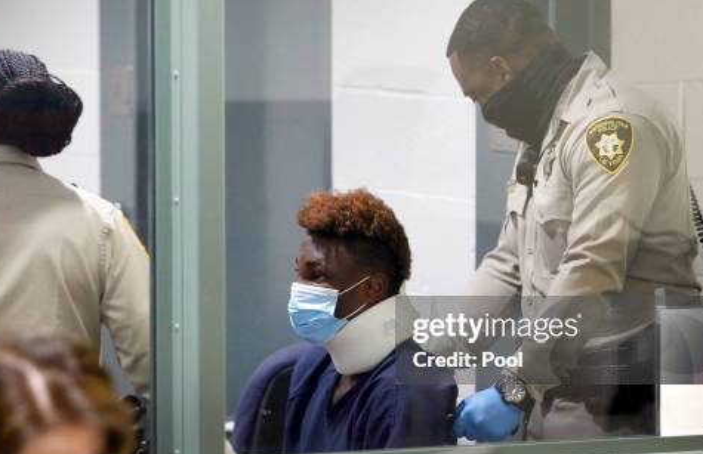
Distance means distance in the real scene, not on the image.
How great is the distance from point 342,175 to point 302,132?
0.18 metres

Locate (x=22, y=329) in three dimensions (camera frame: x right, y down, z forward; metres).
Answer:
(-0.91, 0.28, 9.94)

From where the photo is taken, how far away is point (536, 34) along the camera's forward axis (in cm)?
1100

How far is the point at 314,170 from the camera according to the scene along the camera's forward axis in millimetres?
10539

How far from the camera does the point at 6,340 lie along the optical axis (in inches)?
226

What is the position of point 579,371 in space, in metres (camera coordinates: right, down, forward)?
(0.71, 0.45, 11.26)

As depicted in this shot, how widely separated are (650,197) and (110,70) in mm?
2004

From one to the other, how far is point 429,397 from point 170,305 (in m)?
0.93

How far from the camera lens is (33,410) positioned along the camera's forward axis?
17.9 ft

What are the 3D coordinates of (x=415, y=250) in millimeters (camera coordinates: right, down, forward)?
(192, 71, 10838)

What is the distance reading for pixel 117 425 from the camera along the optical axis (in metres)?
5.62

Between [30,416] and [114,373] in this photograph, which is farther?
[114,373]

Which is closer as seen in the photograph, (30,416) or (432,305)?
(30,416)

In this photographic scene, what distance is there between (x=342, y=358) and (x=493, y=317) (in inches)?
22.9

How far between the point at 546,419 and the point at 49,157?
2.08 m

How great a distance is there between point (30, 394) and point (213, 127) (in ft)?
16.0

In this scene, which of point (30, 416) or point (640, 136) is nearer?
point (30, 416)

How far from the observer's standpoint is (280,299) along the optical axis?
419 inches

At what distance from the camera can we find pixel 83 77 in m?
10.0

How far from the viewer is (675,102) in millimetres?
11294

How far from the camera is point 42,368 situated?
559 centimetres
